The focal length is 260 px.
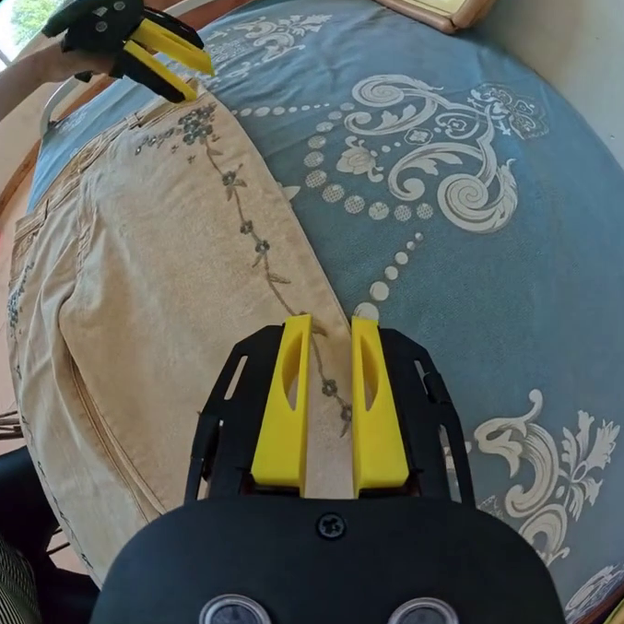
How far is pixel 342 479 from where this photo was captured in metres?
0.190

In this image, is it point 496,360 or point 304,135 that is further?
point 304,135

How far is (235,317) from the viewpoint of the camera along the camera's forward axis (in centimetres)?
22.6

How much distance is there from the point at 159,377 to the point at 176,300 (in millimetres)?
78

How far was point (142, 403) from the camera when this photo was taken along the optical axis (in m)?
0.225

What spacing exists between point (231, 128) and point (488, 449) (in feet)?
1.511

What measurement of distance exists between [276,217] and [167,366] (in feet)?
0.586

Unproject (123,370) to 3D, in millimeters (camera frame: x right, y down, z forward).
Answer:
(-201, 57, 230)

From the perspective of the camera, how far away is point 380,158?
25.3cm

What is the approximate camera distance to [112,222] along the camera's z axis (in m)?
0.271

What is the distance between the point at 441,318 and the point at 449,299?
2.0cm

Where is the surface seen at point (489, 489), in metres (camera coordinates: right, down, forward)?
(0.169, 0.169, 0.174)

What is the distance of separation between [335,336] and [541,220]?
0.877 feet

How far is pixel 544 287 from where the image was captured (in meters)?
0.199

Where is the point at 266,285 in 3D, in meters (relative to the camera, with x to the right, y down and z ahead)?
(-0.040, -0.024, 0.226)

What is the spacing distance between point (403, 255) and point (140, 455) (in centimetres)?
33.2

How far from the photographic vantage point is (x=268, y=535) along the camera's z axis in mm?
41

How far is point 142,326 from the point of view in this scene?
24.0 cm

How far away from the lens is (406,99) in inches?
10.37

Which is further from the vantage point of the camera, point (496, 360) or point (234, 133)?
point (234, 133)
